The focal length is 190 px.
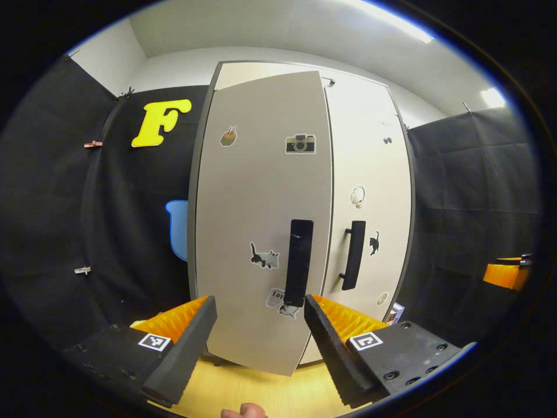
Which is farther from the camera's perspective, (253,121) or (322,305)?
(253,121)

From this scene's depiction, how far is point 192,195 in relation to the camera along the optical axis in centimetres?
35.7

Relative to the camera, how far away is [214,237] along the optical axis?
0.34 m

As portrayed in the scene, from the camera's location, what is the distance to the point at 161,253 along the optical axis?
2.306 ft

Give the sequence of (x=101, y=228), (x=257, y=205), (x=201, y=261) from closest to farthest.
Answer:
(x=257, y=205) → (x=201, y=261) → (x=101, y=228)

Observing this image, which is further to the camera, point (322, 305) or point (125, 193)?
point (125, 193)

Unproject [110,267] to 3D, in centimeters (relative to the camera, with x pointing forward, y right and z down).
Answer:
(57.7, -80.3, 32.6)

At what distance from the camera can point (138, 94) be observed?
0.67 meters

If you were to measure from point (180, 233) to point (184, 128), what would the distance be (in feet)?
1.90

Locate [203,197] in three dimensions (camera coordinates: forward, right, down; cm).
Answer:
(35.1, -15.0, -2.8)

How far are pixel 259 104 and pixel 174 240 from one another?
716 millimetres

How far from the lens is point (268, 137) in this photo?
298mm

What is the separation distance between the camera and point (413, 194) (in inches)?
13.90

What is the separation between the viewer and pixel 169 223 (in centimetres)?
72.2

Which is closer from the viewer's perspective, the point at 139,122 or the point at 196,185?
the point at 196,185

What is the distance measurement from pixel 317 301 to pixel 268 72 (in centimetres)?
58.2

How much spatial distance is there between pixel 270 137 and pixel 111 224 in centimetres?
85.3

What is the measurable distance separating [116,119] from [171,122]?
382 millimetres

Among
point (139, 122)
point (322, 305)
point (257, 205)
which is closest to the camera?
point (322, 305)

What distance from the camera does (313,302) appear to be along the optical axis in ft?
0.42

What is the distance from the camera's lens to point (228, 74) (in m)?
0.37

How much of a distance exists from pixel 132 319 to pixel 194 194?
3.157ft

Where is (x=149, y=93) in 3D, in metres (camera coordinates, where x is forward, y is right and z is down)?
(0.692, -0.742, -0.795)
